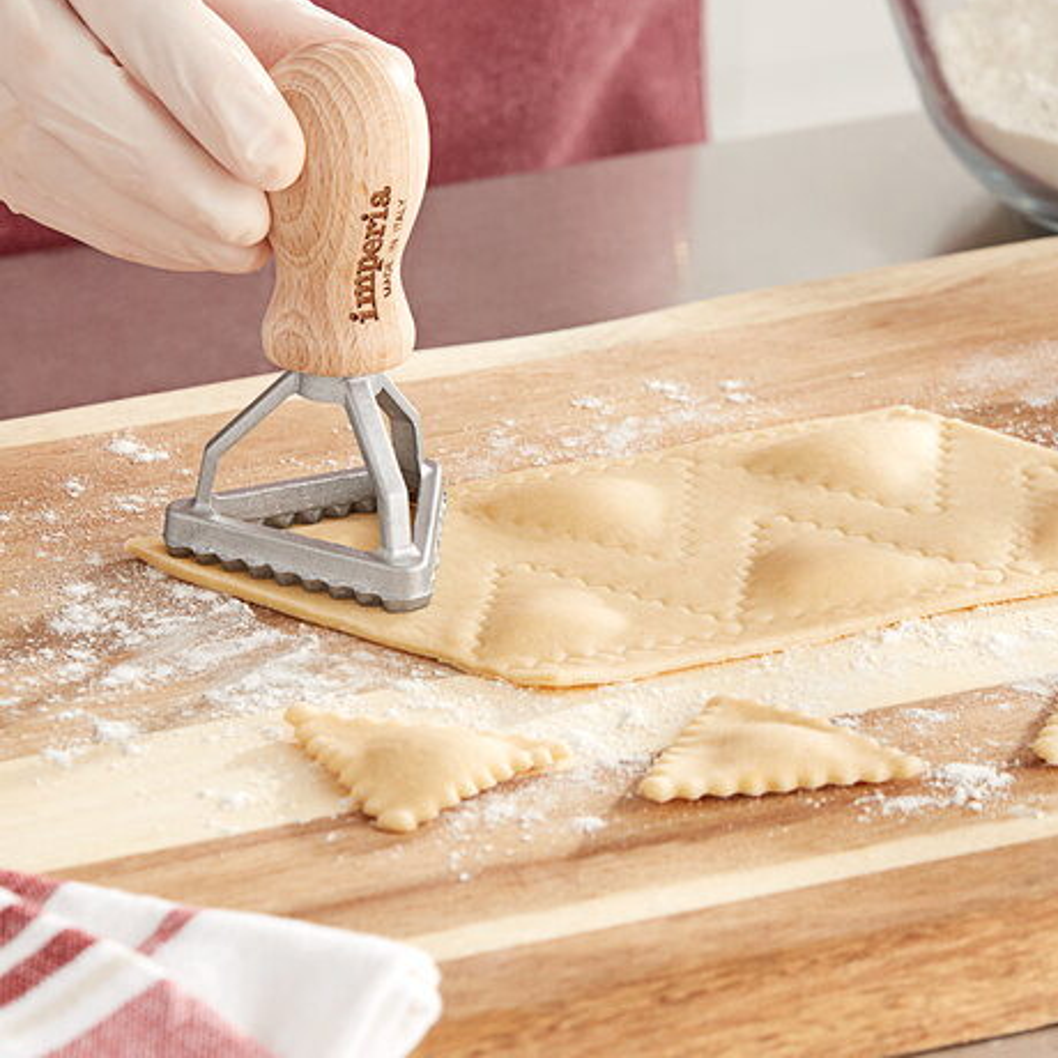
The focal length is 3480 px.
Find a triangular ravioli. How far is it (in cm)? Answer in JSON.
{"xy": [767, 755], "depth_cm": 70.6}
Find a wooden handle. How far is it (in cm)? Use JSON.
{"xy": [346, 212], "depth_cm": 74.6}
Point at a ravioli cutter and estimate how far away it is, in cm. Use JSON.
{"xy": [334, 346], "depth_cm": 76.3}
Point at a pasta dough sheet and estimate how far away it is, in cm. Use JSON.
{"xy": [764, 546], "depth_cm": 79.5}
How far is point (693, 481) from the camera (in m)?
0.82
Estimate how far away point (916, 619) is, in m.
0.77
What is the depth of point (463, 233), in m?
0.99
